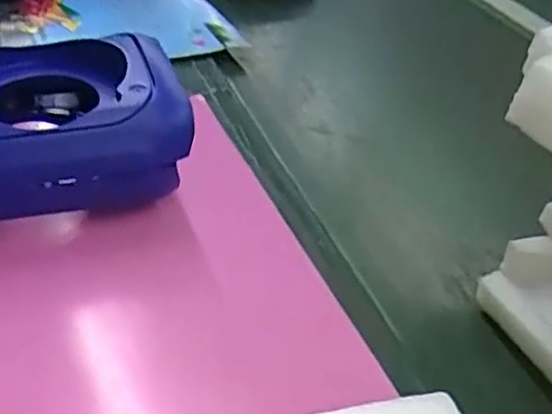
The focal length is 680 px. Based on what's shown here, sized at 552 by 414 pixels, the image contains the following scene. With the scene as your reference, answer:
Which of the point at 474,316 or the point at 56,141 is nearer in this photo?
the point at 56,141

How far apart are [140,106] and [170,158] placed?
4.8 cm

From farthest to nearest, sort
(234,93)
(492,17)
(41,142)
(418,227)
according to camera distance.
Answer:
(492,17), (234,93), (418,227), (41,142)

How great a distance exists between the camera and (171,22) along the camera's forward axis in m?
0.988

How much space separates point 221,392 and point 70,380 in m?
0.135

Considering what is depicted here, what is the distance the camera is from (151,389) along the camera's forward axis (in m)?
0.580

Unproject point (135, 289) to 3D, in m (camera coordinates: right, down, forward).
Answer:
(-0.118, 0.069, 0.571)

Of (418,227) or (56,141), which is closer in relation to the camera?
(56,141)

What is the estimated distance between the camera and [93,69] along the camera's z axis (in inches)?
23.60

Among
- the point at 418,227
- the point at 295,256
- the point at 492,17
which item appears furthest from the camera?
the point at 492,17

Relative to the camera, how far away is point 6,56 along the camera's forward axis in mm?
612

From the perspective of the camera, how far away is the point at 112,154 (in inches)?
20.44

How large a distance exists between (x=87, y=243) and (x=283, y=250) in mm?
165

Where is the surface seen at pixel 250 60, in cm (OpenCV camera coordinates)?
(-3.3, -18.7, 86.4)

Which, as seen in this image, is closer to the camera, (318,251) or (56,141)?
(56,141)

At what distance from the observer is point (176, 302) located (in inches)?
22.36

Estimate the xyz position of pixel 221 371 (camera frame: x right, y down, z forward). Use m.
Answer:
(-0.045, 0.135, 0.564)

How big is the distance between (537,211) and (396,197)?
5.72 inches

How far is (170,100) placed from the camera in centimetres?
54.8

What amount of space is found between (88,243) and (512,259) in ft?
1.151

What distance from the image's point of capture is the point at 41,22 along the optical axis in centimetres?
90.0

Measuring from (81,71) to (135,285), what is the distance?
0.661ft

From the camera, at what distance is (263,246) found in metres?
0.559
